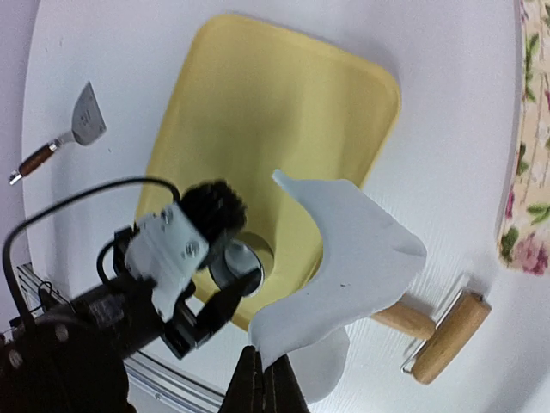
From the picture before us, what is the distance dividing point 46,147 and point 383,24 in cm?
52.9

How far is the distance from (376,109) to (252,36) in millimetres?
136

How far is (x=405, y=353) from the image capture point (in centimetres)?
26.8

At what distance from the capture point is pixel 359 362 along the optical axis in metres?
0.290

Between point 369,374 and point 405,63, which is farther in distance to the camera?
point 369,374

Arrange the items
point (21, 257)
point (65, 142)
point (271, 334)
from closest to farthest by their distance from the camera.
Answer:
point (271, 334)
point (65, 142)
point (21, 257)

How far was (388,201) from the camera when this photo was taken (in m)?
0.245

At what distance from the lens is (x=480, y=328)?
0.763 feet

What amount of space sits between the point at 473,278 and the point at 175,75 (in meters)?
0.368

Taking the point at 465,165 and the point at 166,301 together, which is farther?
the point at 465,165

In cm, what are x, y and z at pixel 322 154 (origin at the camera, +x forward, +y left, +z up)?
(25.5, -4.8, 4.6)

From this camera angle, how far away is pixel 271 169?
0.904 feet

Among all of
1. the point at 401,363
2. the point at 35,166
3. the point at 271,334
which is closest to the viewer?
the point at 271,334

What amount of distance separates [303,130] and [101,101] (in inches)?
11.00

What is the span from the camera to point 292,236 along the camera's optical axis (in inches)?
11.11

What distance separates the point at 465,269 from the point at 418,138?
130 mm

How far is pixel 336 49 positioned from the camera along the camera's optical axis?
228mm

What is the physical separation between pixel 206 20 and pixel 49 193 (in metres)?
0.413

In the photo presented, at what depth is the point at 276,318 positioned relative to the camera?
0.087 meters

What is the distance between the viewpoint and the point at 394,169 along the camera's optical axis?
237 mm

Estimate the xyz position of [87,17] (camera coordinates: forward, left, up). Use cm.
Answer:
(32.3, 27.3, 28.5)

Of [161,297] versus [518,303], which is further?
[518,303]

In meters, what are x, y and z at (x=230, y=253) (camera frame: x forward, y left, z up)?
(0.292, 0.038, -0.046)
